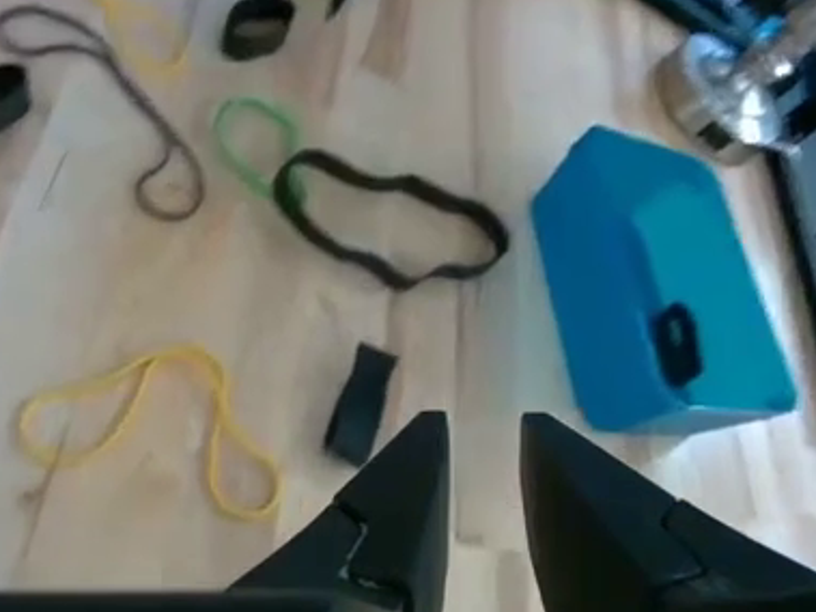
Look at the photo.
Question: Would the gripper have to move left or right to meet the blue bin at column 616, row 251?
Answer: right

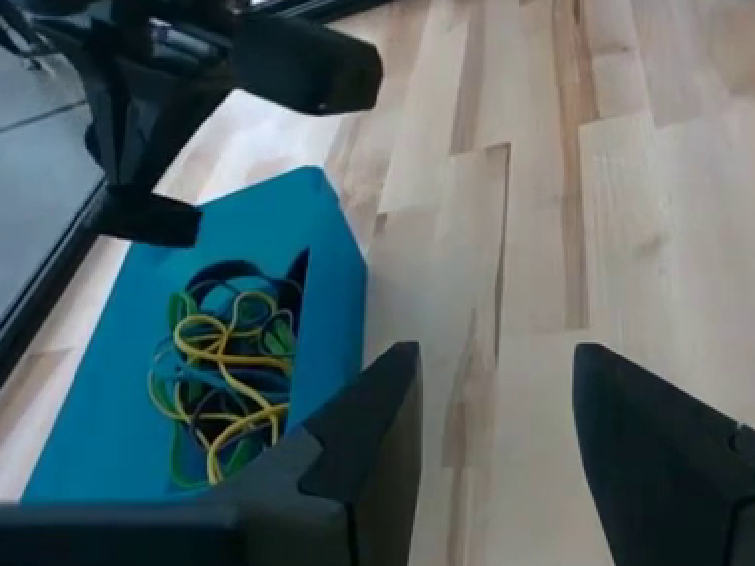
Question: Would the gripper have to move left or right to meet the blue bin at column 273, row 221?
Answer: left

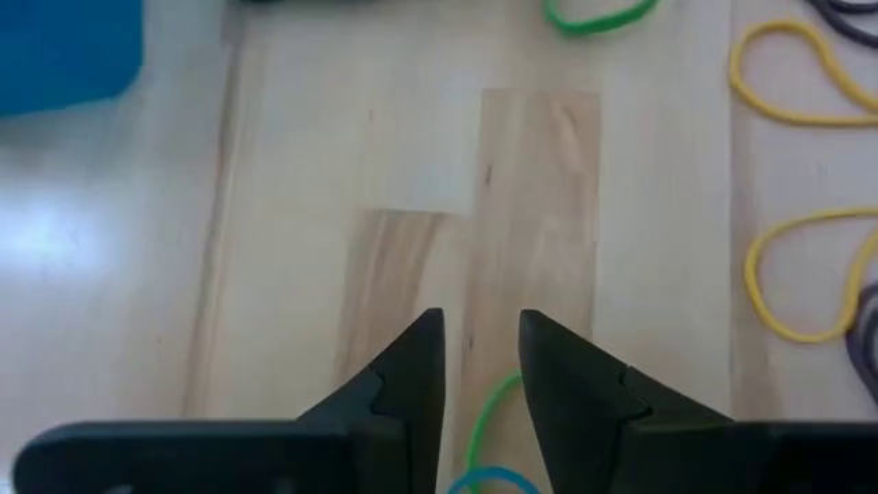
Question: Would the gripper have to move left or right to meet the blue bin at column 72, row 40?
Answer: left

